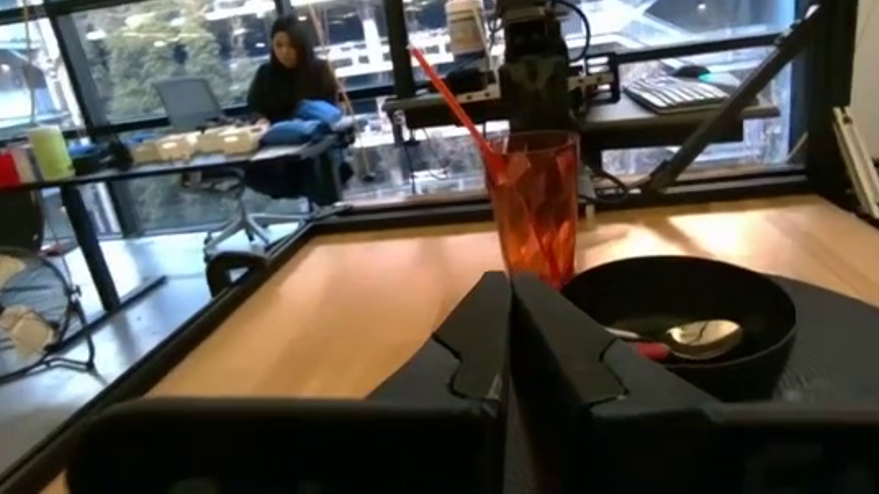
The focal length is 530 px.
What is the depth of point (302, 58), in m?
2.773
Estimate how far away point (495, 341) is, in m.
0.073
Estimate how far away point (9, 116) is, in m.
3.622
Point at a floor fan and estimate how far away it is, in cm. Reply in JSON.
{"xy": [5, 305], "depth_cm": 224.7}
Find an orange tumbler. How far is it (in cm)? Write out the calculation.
Position in the image: (532, 193)
Opposite edges: (493, 210), (576, 210)
Size in the image = 576 − 493 = 83 px
Real size ≈ 7.5 cm
Depth = focal length × real size ÷ size in the image = 530 × 7.5 ÷ 83 = 47.9 cm
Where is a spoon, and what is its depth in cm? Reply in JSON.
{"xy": [704, 339], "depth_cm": 39.5}
